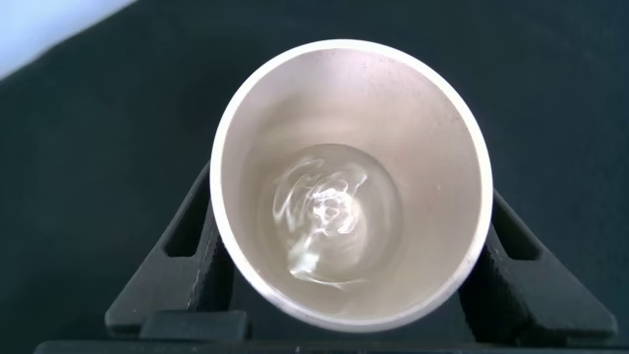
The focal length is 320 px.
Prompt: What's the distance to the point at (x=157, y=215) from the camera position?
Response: Somewhere near 21.2 cm.

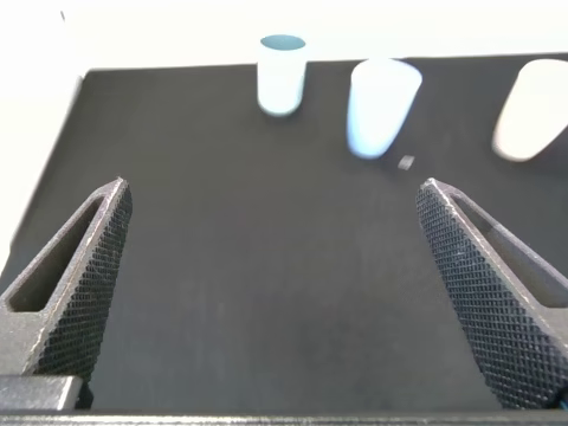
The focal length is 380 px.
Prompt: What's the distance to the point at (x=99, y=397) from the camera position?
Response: Somewhere near 30.1 cm.

